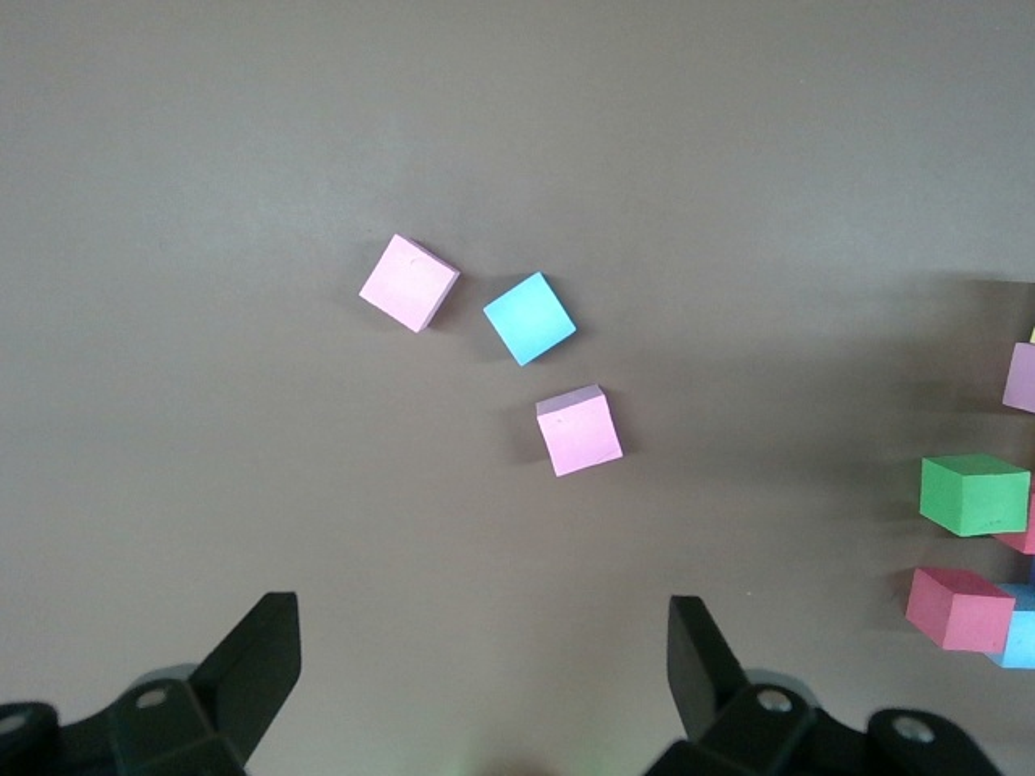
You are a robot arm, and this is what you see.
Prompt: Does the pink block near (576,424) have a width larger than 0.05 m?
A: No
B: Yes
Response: B

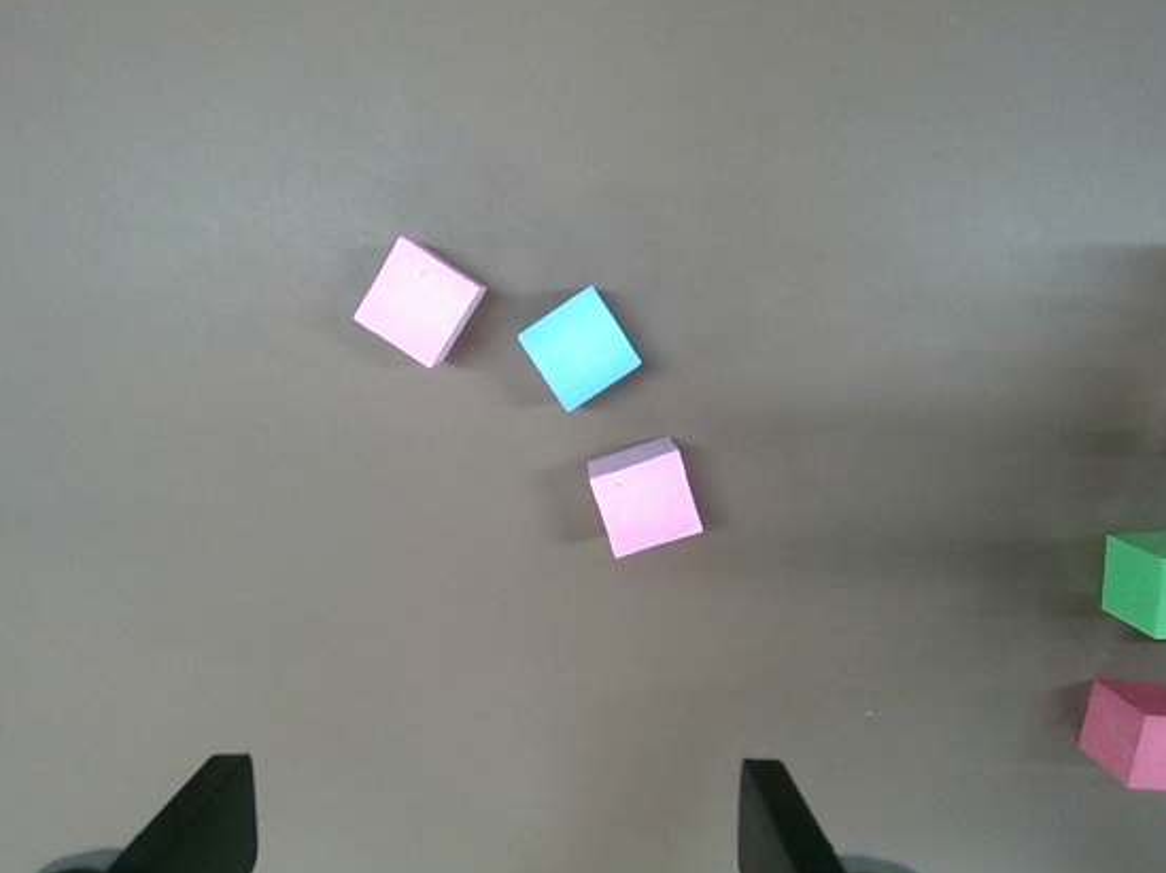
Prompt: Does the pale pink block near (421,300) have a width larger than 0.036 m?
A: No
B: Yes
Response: B

